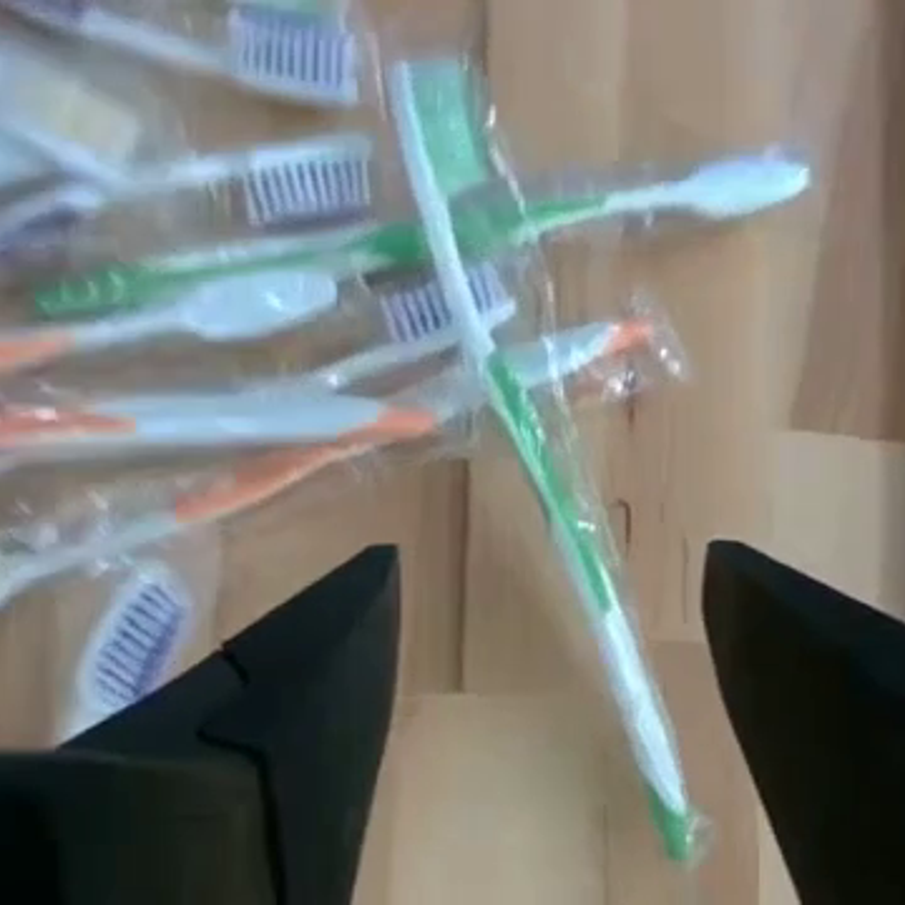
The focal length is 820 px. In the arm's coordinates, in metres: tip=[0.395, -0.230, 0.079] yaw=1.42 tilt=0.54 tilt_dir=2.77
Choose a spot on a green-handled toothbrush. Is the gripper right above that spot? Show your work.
Green-handled toothbrush: pixel (536, 431)
Going straight down, the gripper lands at: (490, 589)
Offset right in the image ≈ 0.007 m
Offset up in the image ≈ 0.033 m
Image right, in the arm's axes = (cos(yaw), sin(yaw)) = (cos(1.42), sin(1.42)) = (0.150, 0.989)
Image up, in the arm's axes = (-sin(yaw), cos(yaw)) = (-0.989, 0.150)
Move = offset right * image right + offset up * image up = 0.007 * (0.150, 0.989) + 0.033 * (-0.989, 0.150) = (-0.032, 0.012) m
Target = tip + move = (0.395, -0.230) + (-0.032, 0.012) = (0.363, -0.218) m
Length of the move = sqrt((-0.032)^2 + 0.012^2) = 0.034 m
Lined up (within 0.02 m)? 0.034 >= 0.02, so no
